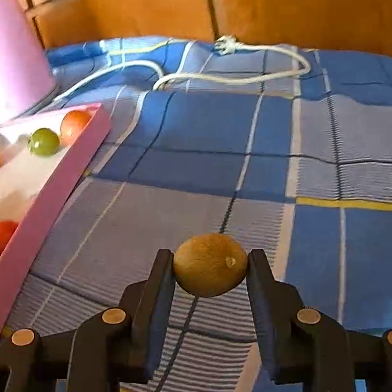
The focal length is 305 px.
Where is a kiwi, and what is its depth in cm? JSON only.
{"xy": [211, 270], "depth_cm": 10.5}
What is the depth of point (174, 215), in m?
0.22
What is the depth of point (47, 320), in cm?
15.4
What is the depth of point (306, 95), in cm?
32.0
